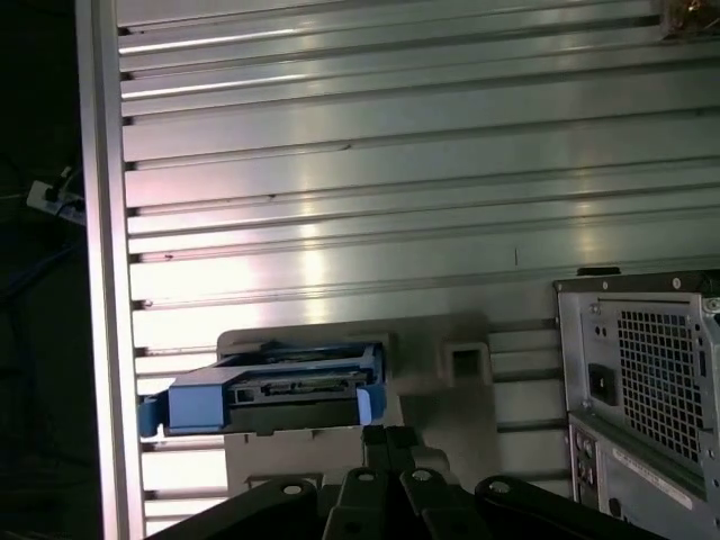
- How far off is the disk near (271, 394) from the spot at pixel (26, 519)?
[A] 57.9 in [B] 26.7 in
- [A] 57.9 in
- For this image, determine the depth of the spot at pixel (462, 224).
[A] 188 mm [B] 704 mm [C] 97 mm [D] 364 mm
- [D] 364 mm
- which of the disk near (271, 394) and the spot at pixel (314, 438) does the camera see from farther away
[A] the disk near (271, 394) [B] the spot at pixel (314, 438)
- [B] the spot at pixel (314, 438)
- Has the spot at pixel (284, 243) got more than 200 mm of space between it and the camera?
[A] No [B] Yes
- [B] Yes
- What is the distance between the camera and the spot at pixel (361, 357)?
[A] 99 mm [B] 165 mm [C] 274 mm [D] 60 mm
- [C] 274 mm
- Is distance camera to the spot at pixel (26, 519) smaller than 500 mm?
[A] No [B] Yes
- [A] No
